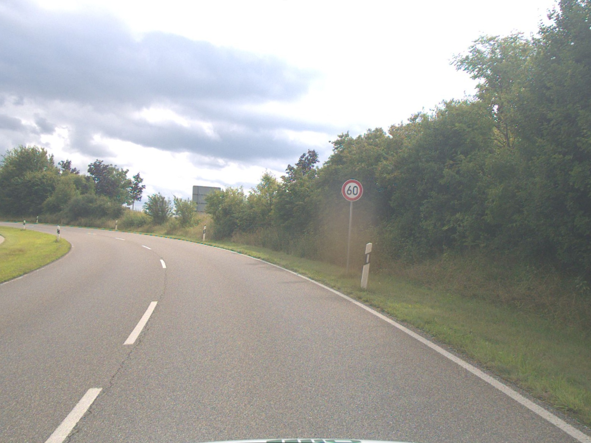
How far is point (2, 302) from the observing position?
11.1 metres

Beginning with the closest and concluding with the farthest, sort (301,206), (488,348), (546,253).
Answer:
1. (488,348)
2. (546,253)
3. (301,206)

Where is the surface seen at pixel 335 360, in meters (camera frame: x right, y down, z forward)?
(0.44, 1.45, 6.56)

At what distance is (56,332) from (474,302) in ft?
25.7

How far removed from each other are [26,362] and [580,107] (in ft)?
30.6

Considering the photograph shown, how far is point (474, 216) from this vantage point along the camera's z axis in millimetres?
16345

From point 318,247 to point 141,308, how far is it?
621 inches

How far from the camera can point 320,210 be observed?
27323 millimetres

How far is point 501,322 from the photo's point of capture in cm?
1024

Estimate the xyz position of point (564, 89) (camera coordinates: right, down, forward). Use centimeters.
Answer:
(475, -222, 1064)

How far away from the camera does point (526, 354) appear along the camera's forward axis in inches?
262

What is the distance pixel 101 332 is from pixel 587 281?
892 cm

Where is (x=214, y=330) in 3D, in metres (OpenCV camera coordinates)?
(-1.14, 1.45, 8.33)

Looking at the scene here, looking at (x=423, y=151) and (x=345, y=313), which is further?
(x=423, y=151)

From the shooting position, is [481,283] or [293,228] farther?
[293,228]

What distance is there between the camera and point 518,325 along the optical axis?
9878 millimetres

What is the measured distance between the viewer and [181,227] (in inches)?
2113

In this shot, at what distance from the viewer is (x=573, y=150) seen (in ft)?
34.6

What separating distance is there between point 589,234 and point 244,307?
652cm

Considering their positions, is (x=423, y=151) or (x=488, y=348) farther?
(x=423, y=151)

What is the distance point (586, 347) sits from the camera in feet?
26.8

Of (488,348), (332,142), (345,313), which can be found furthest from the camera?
(332,142)

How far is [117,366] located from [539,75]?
1019 cm
